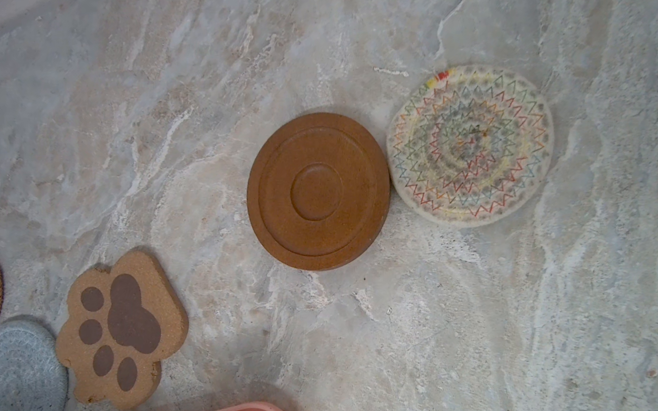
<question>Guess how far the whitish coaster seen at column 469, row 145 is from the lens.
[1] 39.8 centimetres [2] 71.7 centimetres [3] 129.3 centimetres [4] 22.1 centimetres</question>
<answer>4</answer>
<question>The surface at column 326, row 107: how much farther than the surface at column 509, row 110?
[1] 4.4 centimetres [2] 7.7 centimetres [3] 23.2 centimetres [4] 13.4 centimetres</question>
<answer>1</answer>
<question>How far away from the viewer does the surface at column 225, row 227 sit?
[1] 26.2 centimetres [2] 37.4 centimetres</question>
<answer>1</answer>
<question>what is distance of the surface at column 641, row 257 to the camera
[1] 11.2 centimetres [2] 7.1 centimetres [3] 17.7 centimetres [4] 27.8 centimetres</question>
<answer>3</answer>
